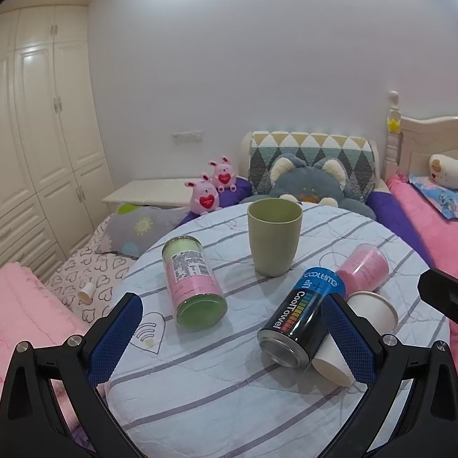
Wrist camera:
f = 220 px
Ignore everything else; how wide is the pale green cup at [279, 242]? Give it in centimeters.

6.9 centimeters

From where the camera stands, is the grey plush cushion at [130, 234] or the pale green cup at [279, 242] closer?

The pale green cup

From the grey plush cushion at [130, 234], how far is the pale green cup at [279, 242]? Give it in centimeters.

101.2 centimeters

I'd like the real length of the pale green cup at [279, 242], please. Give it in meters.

0.119 meters

